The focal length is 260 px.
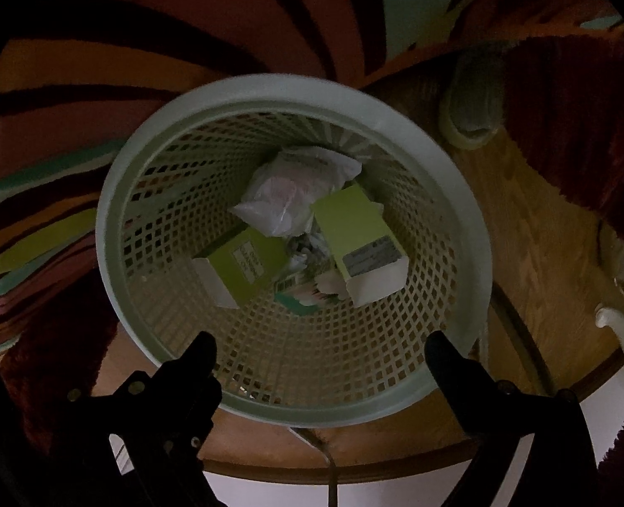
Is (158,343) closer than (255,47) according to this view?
No

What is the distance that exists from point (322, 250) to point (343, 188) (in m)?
0.071

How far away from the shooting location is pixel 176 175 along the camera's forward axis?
6.13 inches

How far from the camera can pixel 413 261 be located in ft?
0.648

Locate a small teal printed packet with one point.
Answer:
(304, 289)

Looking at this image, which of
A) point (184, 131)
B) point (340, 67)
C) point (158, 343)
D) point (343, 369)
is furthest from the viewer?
point (343, 369)

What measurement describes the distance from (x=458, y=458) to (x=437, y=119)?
96.4cm

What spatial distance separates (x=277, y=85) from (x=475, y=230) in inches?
3.95

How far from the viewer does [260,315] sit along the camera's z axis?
0.277 metres

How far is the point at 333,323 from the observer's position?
25.8 cm

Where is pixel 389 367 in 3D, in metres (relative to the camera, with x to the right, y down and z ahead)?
(0.062, 0.092, 0.185)

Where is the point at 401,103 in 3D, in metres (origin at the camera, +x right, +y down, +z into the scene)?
(0.115, -0.199, 0.280)

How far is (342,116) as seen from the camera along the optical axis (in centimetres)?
8.4

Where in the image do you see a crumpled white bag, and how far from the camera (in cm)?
(292, 193), 22.5 cm

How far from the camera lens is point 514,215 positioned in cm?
30.5

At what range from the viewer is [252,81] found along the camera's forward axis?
0.079m

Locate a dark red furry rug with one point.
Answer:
[576, 121]

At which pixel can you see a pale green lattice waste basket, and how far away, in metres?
(120,188), 0.108 metres

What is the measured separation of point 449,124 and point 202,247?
0.315 meters

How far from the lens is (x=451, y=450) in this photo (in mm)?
581

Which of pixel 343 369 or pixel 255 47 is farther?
pixel 343 369
